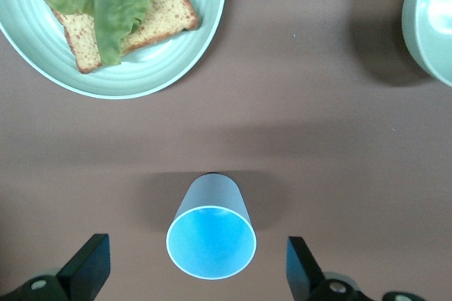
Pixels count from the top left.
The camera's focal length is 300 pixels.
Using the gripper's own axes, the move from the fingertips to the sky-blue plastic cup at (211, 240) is 0.1 inches right, 2.2 inches down and 5.5 inches forward.
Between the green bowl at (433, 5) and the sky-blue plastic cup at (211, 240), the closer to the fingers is the sky-blue plastic cup.
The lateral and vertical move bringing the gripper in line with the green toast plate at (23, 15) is 6.3 inches left and 6.3 inches up.
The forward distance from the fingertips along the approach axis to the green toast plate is 4.3 inches.
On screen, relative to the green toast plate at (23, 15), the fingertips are lower.
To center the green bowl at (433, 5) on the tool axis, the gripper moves 7.7 inches right and 6.6 inches up.
